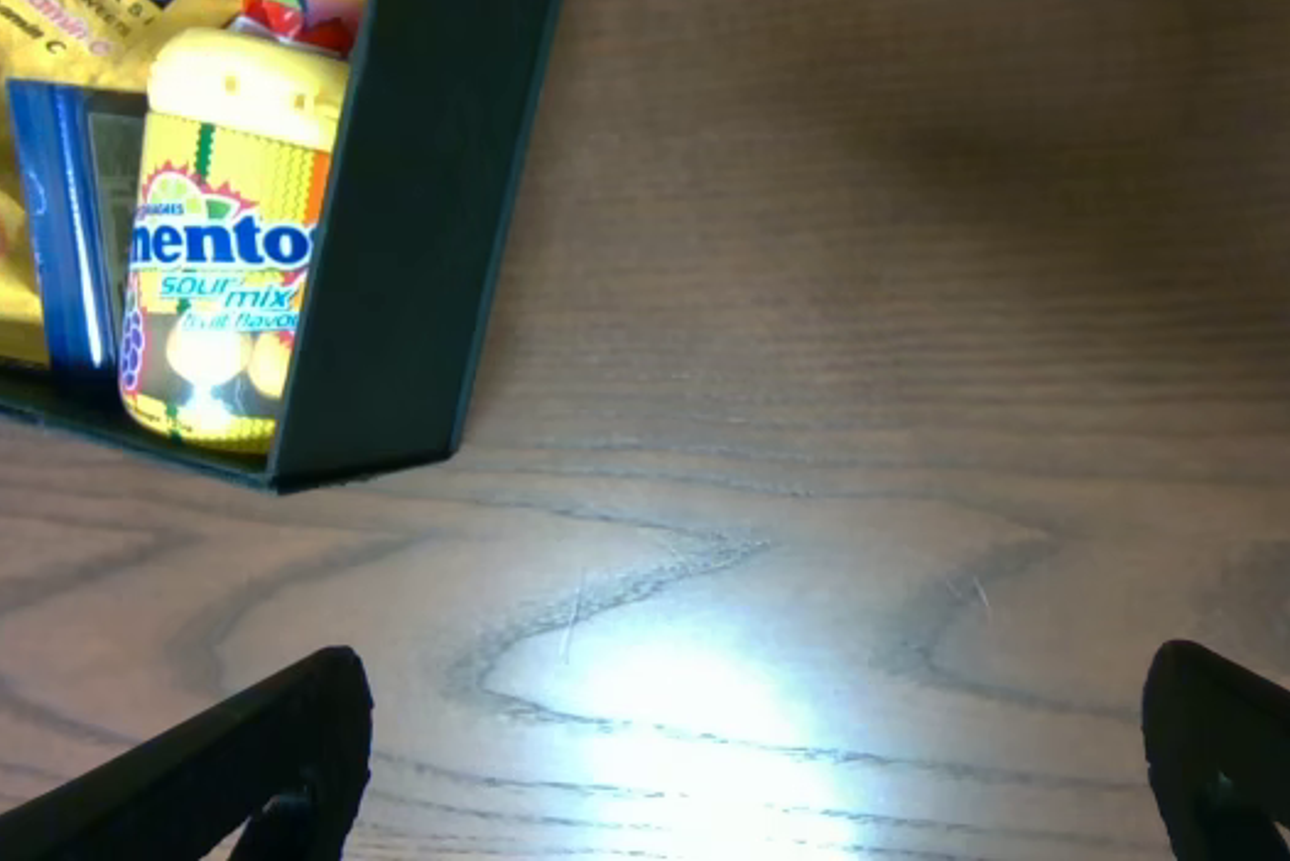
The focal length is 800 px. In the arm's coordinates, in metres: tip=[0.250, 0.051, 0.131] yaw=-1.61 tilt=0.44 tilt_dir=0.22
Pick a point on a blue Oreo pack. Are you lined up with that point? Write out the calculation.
Blue Oreo pack: pixel (77, 123)
Going straight down, the gripper lands at: (803, 530)
Gap right in the image ~ -0.173 m
Gap up in the image ~ 0.104 m
Image right, in the arm's axes = (cos(yaw), sin(yaw)) = (cos(-1.61), sin(-1.61)) = (-0.039, -0.999)
Image up, in the arm's axes = (-sin(yaw), cos(yaw)) = (0.999, -0.039)
Move = gap right * image right + gap up * image up = -0.173 * (-0.039, -0.999) + 0.104 * (0.999, -0.039) = (0.111, 0.169) m
Goal = tip + move = (0.250, 0.051) + (0.111, 0.169) = (0.361, 0.220) m
Distance to move = sqrt(0.111**2 + 0.169**2) = 0.202 m
Lined up (within 0.02 m)? 0.202 >= 0.02, so no
